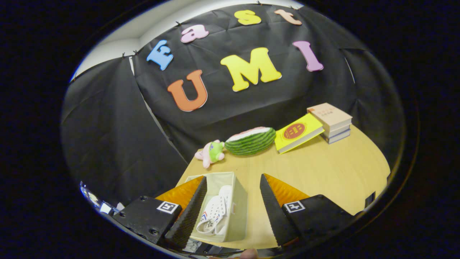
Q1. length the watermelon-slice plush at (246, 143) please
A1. Roughly 286 millimeters.

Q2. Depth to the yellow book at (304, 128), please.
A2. The depth is 524 millimeters.

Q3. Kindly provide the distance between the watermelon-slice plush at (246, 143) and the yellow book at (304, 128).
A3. 320 millimeters

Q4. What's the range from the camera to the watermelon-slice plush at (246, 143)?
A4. Roughly 589 millimeters.

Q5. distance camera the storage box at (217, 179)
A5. It's roughly 367 millimeters from the lens.

